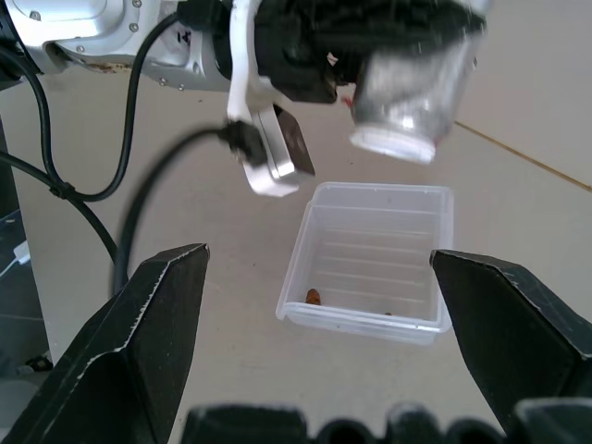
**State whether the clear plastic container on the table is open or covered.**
The clear plastic container is open, with no lid on it.

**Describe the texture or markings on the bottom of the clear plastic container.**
The bottom of the container has a series of parallel ridges across it.

**what is distance between the box near x=370, y=264 and point x=355, y=261
(Unit: cm)**
1.1 cm

**how far away is point x=134, y=47 from the camera in this shot
(Unit: cm)**
18.0 cm

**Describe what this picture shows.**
A robot arm's gripper holds a clear, blurry container above a table near an open, clear plastic box with a small brown object inside, while another gripper's dark jaws frame the view.

